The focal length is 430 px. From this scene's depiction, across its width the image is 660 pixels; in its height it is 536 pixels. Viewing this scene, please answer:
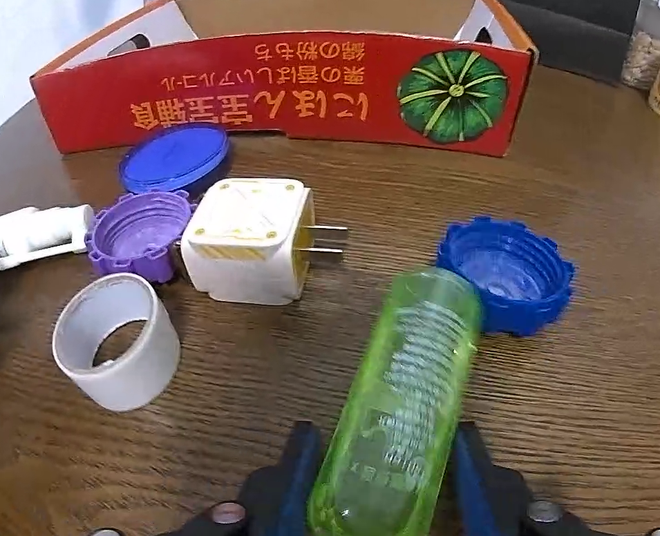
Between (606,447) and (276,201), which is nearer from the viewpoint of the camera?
(606,447)

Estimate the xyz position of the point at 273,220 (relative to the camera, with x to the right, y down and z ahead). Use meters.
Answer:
(-0.020, -0.017, 0.149)

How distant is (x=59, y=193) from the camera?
0.239m

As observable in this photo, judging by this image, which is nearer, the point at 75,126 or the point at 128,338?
the point at 128,338

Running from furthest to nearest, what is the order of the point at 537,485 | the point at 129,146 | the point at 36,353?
the point at 129,146
the point at 36,353
the point at 537,485

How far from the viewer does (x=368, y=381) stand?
10.9 cm

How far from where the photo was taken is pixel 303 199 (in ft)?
0.516

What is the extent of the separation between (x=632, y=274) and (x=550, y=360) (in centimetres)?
7.7

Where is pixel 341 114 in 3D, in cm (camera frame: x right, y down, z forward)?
(0.5, -8.7, 22.9)

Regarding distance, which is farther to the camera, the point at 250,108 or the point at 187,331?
the point at 250,108

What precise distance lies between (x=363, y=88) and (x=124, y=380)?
0.180 metres

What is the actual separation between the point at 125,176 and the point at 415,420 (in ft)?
0.664

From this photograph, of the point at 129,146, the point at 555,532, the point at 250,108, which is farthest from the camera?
the point at 129,146

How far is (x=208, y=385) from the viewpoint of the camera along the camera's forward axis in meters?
0.141

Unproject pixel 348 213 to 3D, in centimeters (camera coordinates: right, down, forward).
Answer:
(0.8, -2.6, 19.9)

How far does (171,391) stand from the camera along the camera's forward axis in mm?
140

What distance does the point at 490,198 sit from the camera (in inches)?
8.09

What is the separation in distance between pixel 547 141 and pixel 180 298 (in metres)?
0.241

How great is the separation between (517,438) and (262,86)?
0.213 metres

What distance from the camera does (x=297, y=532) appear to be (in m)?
0.081

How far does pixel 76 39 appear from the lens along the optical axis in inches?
23.12

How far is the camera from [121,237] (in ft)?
0.585

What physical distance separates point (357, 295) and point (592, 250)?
0.390 ft
